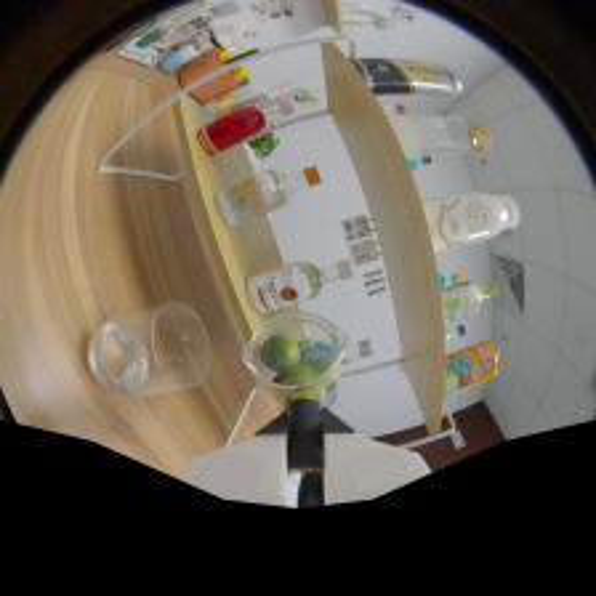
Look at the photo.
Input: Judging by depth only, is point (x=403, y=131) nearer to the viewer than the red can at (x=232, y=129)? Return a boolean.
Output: true
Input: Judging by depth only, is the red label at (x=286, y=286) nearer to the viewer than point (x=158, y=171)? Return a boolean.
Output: true
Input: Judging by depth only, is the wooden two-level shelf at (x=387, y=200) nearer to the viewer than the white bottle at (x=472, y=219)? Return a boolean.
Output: false
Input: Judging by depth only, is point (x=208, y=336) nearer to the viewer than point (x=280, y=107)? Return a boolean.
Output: false
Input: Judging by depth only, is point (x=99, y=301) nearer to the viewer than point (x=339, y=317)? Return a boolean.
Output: true
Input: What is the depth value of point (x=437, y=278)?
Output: 6.6 inches
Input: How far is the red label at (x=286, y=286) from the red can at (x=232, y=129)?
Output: 6.5 inches
